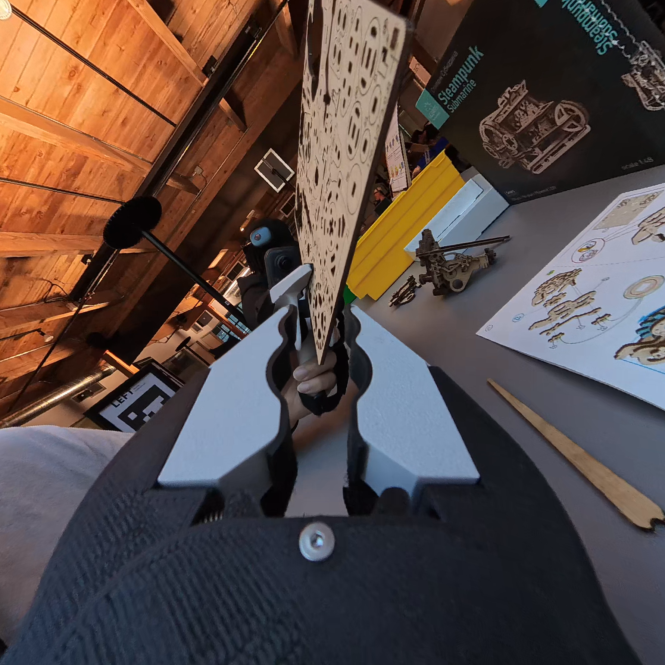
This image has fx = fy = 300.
- Estimate how far from the lens the partly built wooden model near (449, 264) is.
- 31.9 cm.
- the depth at the grey table near (505, 441)?
- About 7.3 cm.
- Now find how far the partly built wooden model near (449, 264) is from the pointed wooden stick near (577, 454).
- 23.1 cm
- Could you estimate how far the yellow bin near (398, 237) is from the camera?
- Depth: 57.6 cm.
- Range to the pointed wooden stick near (577, 454)?
- About 12.3 cm from the camera.
- From the camera, how far is the open instruction booklet near (603, 291)?
- Estimated at 16.8 cm.
- How far does the black model box near (565, 90) sit from the yellow bin near (398, 237)?
- The distance is about 36.0 cm.
- how far away is the black model box near (565, 90) from the camera in this shot
- The depth is 21.8 cm.
